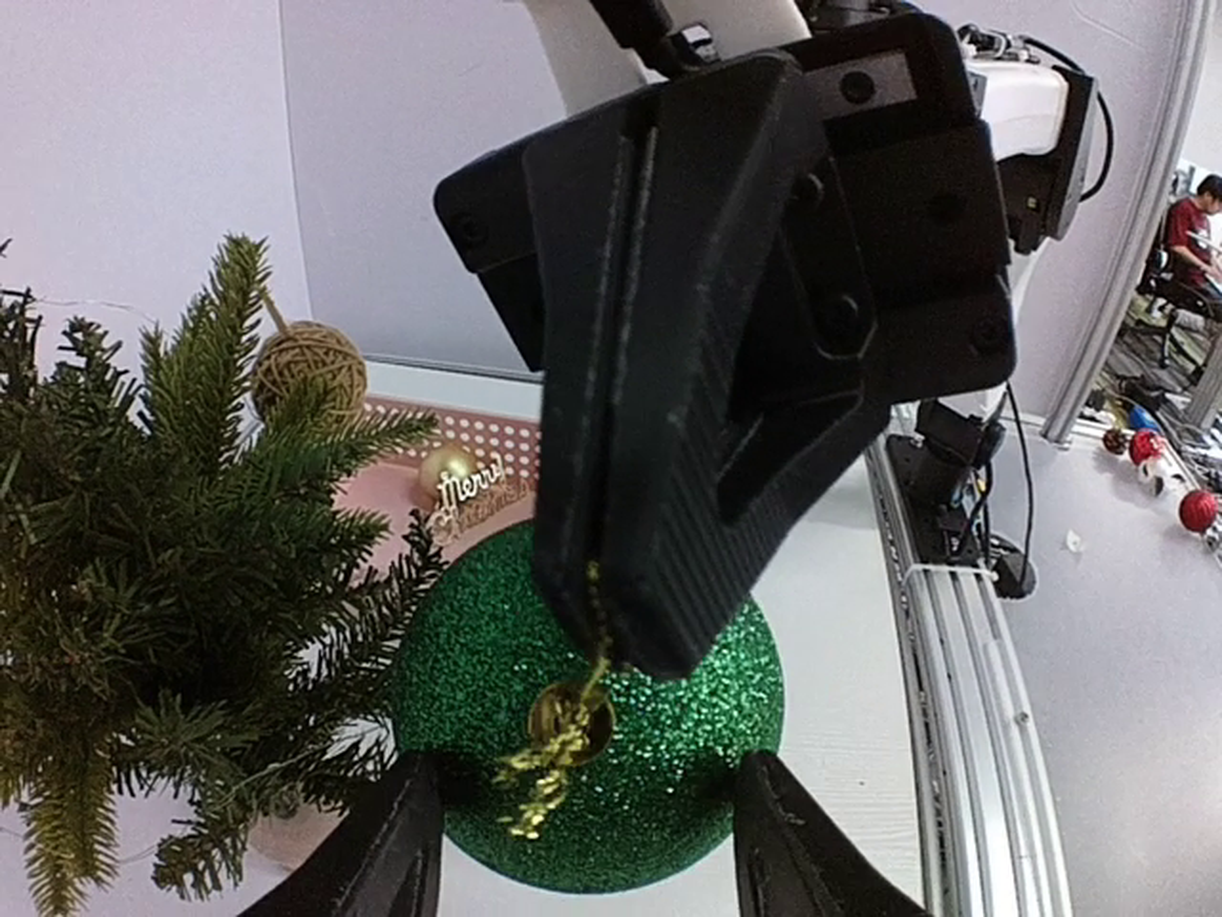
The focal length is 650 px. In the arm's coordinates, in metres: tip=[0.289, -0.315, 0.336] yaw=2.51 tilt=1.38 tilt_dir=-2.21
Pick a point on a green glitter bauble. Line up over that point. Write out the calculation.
Green glitter bauble: at (688, 746)
Spot straight below the gripper: (591, 784)
Gap right in the image ≈ 0.014 m
Gap up in the image ≈ 0.003 m
Image right, in the arm's axes = (cos(yaw), sin(yaw)) = (cos(2.51), sin(2.51)) = (-0.807, 0.590)
Image up, in the arm's axes = (-sin(yaw), cos(yaw)) = (-0.590, -0.807)
Move = gap right × image right + gap up × image up = 0.014 × (-0.807, 0.590) + 0.003 × (-0.590, -0.807) = (-0.013, 0.006) m
Goal = tip + move = (0.289, -0.315) + (-0.013, 0.006) = (0.276, -0.309) m
Length of the move = √((-0.013)² + 0.006²) = 0.014 m
Lined up before the move (within 0.02 m)? 0.014 < 0.02, so yes
